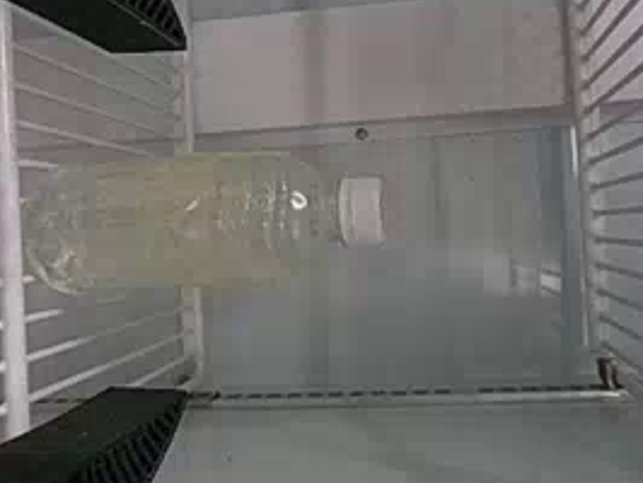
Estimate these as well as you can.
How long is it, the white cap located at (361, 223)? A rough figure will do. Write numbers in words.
twenty-nine millimetres
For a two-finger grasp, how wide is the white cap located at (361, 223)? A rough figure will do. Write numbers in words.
seventeen millimetres
